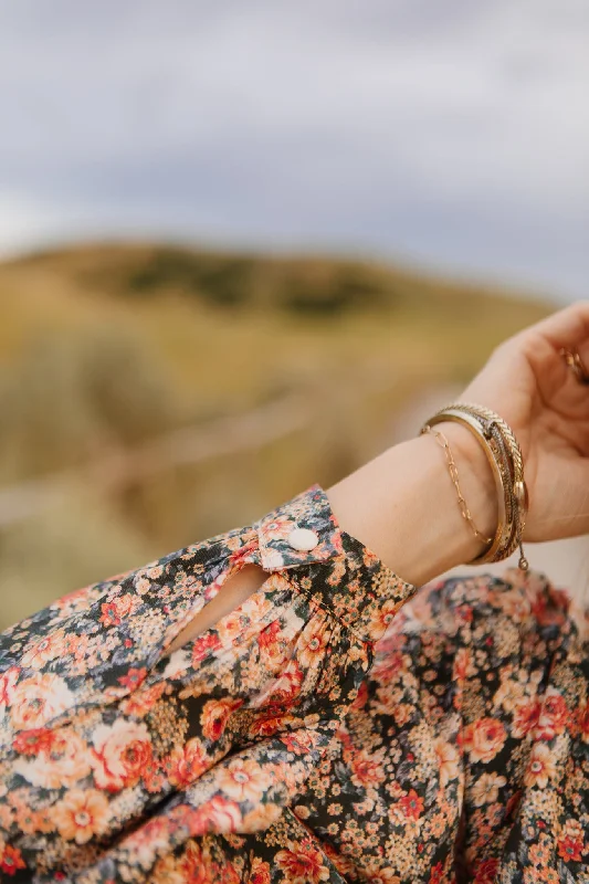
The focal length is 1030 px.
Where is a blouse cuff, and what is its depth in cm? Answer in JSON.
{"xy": [330, 564], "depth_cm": 42.2}
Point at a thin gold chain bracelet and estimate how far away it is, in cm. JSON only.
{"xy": [455, 482], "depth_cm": 45.4}
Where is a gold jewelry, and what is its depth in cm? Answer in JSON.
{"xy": [503, 475], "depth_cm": 45.4}
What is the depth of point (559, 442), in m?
0.506
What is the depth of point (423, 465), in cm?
45.9
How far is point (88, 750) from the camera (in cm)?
38.4
